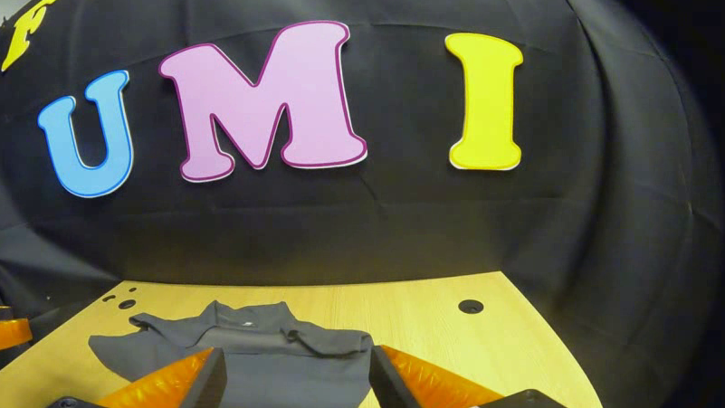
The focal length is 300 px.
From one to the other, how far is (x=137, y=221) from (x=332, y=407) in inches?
23.96

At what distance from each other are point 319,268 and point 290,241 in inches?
4.01

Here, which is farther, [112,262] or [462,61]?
[112,262]

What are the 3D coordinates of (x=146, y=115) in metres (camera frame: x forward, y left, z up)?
(0.425, 0.400, 0.212)

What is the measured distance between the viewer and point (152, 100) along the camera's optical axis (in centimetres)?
41.8

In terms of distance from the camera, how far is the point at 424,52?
1.456 feet

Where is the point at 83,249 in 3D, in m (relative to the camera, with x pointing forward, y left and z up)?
(0.538, 0.787, -0.132)

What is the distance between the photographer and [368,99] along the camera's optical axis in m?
0.472

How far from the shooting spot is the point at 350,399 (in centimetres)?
31.2

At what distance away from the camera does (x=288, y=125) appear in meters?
0.476

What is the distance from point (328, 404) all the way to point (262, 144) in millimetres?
483

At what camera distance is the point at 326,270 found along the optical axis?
635mm

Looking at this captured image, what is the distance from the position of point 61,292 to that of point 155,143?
2.367 ft

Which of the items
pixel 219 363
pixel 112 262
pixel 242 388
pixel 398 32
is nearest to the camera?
pixel 219 363

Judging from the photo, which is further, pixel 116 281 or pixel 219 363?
pixel 116 281

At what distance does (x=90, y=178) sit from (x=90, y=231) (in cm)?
20.2

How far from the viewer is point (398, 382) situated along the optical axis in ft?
0.329

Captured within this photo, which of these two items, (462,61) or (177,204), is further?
(177,204)

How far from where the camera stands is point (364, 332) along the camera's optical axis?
0.450m

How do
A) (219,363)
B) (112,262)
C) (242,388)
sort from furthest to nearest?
(112,262), (242,388), (219,363)

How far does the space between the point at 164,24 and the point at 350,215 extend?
1.930 ft

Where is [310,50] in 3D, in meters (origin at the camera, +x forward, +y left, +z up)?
(0.427, 0.069, 0.299)

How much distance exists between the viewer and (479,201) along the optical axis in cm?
57.3
